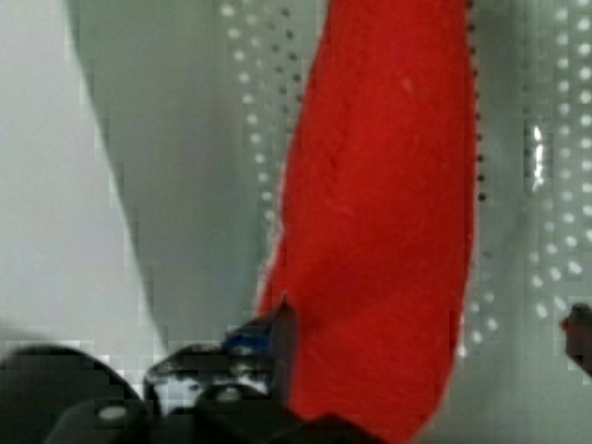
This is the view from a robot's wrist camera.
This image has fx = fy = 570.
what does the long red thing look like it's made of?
Fabric, maybe felt
Determine whether the spot at column 380, row 202 or the point at column 267, row 337 is closer to the camera. Tell me briefly.
The point at column 267, row 337 is closer.
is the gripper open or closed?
Can't tell from this view
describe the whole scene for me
A long piece of red material lies across a pale grey-green surface with rows of small holes or dots. Dark and shiny parts, probably the gripper, come in at the bottom left, with a bit of blue among them. A plain pale area fills the left side, and a small dark object is cut off at the right edge.
